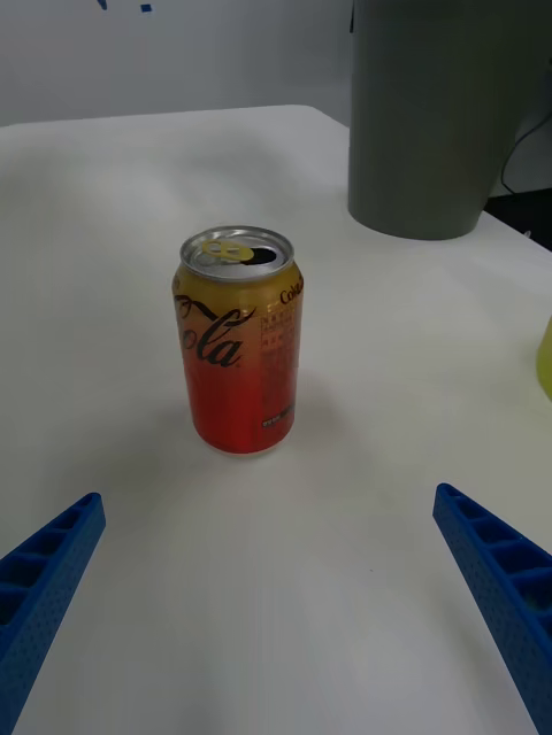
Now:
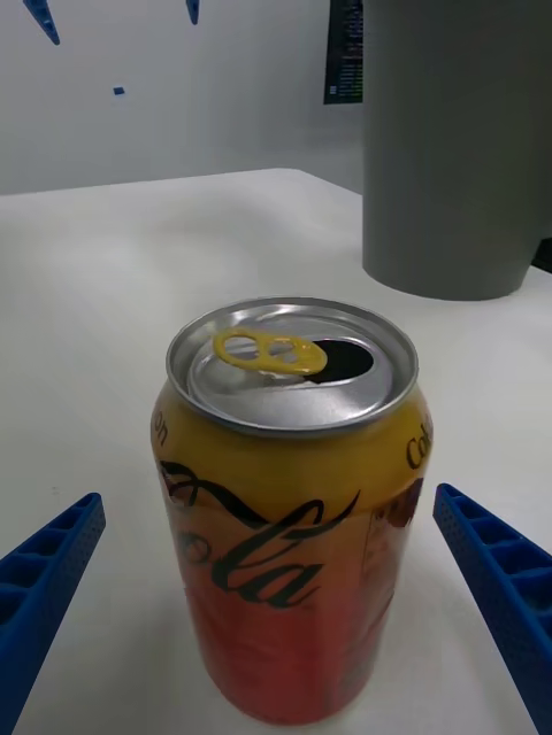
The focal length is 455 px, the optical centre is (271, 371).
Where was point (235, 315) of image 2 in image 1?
[214, 234]
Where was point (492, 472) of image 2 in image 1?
[394, 354]
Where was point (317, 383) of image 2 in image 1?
[246, 264]
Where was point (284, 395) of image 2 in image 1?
[228, 266]
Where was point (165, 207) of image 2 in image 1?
[186, 143]
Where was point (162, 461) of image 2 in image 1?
[177, 296]
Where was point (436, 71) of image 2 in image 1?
[400, 51]
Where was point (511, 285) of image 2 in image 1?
[464, 228]
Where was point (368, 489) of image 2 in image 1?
[260, 307]
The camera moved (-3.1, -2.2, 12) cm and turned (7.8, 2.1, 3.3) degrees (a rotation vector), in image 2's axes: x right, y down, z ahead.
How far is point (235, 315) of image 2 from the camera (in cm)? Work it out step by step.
Same point in image 1: (214, 234)
Lens distortion: small
With the camera's turn undone = (214, 234) rotated by (-7.8, -2.1, -3.3) degrees = (193, 303)
Shift in x = 193 - 235 = -42 px
Pixels from centre = 193 - 271 = -78 px
Depth = (focal length · move right - pixels from centre · move ahead) / shift = (455 · (-3.1) - (-78) · 12) / (-42) = (-1410.5 - (-936)) / (-42) = -474.5 / (-42) = 11.3 cm
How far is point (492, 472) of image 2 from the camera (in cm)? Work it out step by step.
Same point in image 1: (394, 354)
Lens distortion: small
With the camera's turn undone = (394, 354) rotated by (-7.8, -2.1, -3.3) degrees = (377, 409)
Shift in x = 377 - 492 = -115 px
Pixels from centre = 377 - 271 = 106 px
Depth = (focal length · move right - pixels from centre · move ahead) / shift = (455 · (-3.1) - 106 · 12) / (-115) = (-1410.5 - 1272) / (-115) = -2682.5 / (-115) = 23.3 cm
